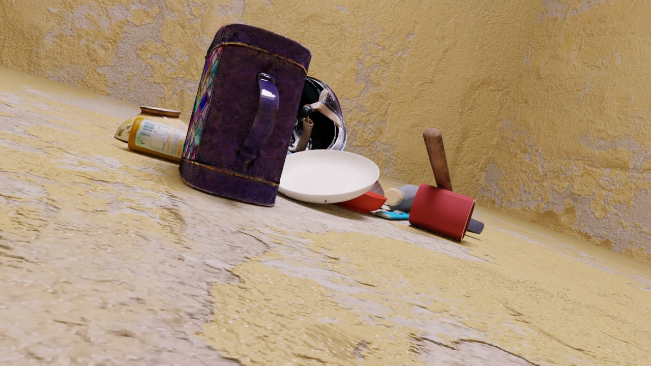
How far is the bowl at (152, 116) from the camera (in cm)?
85.3
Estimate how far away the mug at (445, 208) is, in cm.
85.7
